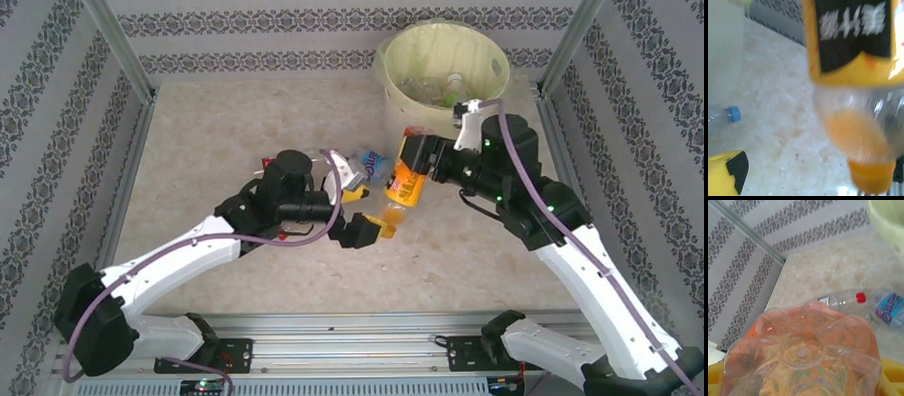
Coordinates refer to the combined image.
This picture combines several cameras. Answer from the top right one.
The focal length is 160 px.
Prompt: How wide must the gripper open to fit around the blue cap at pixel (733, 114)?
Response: 2.3 centimeters.

